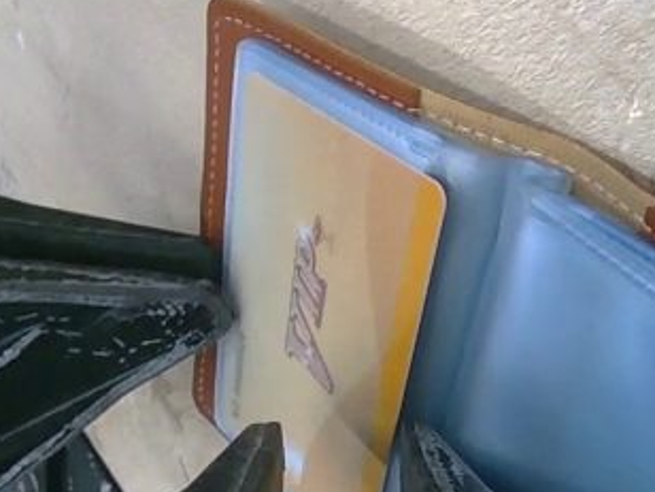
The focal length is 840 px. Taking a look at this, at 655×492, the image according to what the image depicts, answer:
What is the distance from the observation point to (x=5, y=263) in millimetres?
160

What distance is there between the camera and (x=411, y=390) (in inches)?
5.36

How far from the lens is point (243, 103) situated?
159 mm

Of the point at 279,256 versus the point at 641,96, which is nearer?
the point at 641,96

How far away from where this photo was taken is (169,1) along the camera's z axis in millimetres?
208

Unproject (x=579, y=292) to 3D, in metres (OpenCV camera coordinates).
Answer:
(0.032, 0.006, 0.107)

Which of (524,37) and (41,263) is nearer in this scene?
(524,37)

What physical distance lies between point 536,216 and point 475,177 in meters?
0.011

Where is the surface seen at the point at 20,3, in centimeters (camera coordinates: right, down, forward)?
(-10.3, -8.0, 29.1)

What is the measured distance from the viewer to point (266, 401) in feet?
0.575

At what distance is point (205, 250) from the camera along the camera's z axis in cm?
18.2

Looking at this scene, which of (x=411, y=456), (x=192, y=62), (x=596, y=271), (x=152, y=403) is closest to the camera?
(x=596, y=271)

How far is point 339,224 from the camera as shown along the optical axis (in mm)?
142

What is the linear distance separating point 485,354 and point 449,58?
0.048 meters

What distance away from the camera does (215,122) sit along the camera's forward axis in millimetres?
172

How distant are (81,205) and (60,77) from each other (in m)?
0.041

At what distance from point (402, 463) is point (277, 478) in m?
0.022

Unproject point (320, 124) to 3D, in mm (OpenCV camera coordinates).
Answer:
(-1, -20, 141)

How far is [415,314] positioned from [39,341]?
0.260ft

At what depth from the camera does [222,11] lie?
168 millimetres

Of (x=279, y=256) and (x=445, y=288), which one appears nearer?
(x=445, y=288)

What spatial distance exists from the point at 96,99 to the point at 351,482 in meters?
0.151

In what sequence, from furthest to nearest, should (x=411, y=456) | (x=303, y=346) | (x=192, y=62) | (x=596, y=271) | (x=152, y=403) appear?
1. (x=152, y=403)
2. (x=192, y=62)
3. (x=303, y=346)
4. (x=411, y=456)
5. (x=596, y=271)
